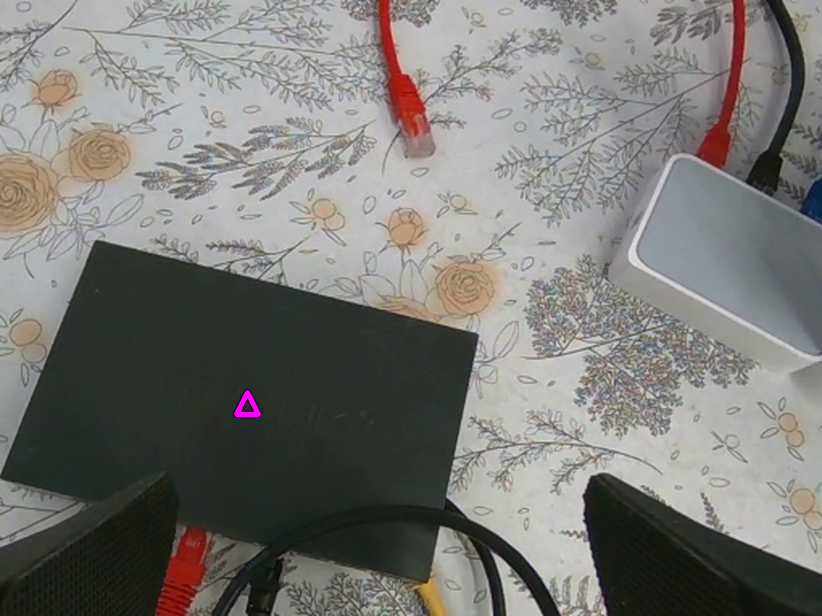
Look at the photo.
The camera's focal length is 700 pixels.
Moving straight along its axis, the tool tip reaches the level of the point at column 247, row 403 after 8 cm.
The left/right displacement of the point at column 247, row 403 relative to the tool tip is 5 cm to the left.
